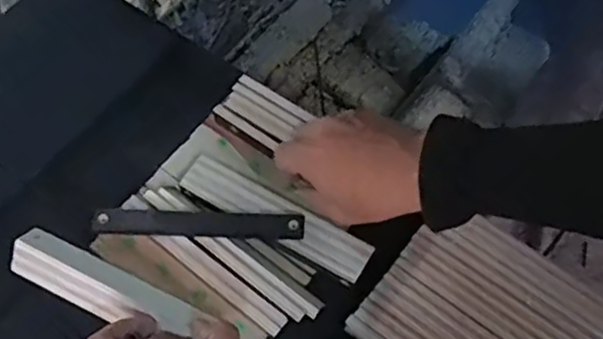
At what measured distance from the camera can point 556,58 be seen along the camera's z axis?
50.72 inches

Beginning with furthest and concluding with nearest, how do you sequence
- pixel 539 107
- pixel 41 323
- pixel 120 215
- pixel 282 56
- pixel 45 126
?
1. pixel 539 107
2. pixel 282 56
3. pixel 45 126
4. pixel 120 215
5. pixel 41 323

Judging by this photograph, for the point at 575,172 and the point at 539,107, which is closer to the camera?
the point at 575,172

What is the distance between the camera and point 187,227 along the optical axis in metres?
0.55

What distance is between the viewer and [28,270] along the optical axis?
1.373ft

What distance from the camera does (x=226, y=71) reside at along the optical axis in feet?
2.16

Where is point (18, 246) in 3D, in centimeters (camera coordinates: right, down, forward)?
(-17.7, 4.8, 41.2)

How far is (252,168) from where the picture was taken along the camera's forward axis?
0.59m

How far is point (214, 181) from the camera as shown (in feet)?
1.87

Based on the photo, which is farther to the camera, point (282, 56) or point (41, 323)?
point (282, 56)

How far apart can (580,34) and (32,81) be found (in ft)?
3.25

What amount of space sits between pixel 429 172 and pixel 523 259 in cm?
15.5

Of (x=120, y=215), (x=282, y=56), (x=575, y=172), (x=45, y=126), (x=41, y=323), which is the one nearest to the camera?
(x=575, y=172)

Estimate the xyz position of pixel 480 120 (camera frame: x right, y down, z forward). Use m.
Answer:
(0.199, -0.055, 0.736)

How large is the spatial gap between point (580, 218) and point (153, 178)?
1.165 feet

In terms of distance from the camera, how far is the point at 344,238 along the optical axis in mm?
534

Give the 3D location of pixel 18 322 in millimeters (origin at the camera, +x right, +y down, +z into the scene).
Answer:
(-211, 115, 491)

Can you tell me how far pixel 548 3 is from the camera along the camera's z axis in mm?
1224

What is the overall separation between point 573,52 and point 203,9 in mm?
727

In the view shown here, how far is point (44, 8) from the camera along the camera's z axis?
670 millimetres

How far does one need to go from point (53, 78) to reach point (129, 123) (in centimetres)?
10.5

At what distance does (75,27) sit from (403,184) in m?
0.41

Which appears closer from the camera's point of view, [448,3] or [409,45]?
[409,45]
